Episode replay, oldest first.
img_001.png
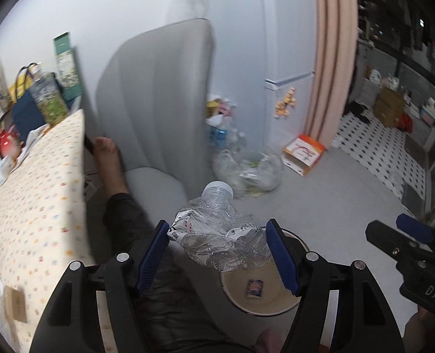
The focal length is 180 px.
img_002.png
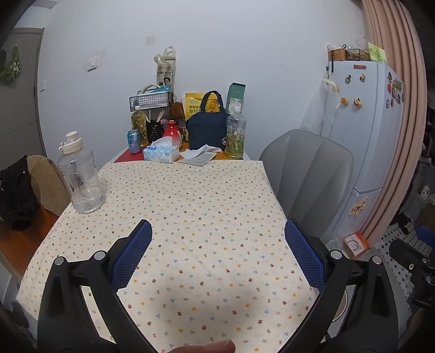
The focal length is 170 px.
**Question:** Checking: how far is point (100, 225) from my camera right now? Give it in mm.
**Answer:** around 345 mm

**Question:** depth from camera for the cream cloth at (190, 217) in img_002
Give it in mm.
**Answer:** around 408 mm

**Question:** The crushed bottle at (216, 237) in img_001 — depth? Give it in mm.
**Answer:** around 102 mm

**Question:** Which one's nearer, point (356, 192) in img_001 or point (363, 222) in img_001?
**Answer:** point (363, 222) in img_001

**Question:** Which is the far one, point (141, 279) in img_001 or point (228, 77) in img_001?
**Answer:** point (228, 77) in img_001

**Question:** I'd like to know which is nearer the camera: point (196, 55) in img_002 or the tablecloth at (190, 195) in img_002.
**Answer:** the tablecloth at (190, 195) in img_002

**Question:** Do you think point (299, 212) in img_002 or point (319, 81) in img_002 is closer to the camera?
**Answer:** point (299, 212) in img_002

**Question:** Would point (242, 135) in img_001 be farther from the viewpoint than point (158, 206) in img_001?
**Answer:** yes

